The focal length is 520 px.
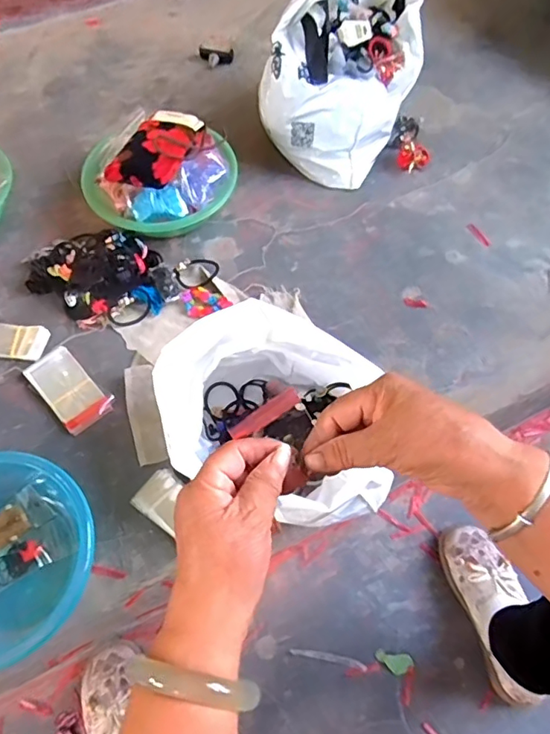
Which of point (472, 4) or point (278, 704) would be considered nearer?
point (278, 704)

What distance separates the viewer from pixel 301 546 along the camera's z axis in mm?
793

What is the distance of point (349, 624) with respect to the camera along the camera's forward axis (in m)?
0.749

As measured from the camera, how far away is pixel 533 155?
0.989 meters

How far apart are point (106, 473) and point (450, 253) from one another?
62.5 centimetres

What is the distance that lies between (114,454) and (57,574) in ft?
0.523

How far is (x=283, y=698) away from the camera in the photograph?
2.323 ft

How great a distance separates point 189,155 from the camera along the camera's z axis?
78.8 centimetres

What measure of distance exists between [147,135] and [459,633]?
2.806 ft

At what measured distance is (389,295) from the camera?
813 mm

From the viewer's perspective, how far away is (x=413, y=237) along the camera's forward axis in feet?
2.880

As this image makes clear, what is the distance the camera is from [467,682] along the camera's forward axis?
71.9cm

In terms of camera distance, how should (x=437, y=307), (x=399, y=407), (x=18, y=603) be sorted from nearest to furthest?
(x=399, y=407), (x=18, y=603), (x=437, y=307)

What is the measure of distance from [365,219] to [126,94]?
561mm

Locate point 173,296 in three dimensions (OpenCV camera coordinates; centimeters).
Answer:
(-15.1, -10.4, 77.7)

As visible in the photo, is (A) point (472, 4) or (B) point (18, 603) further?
(A) point (472, 4)

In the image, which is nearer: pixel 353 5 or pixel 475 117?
pixel 353 5

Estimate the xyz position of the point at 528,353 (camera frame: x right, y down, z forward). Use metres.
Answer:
(0.364, -0.019, 0.766)

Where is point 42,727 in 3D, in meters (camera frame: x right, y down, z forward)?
(-0.317, 0.491, 0.680)

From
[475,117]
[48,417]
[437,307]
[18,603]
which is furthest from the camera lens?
[475,117]

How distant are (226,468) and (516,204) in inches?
32.21

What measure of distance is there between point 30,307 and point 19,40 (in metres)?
0.730

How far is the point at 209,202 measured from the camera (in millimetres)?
798
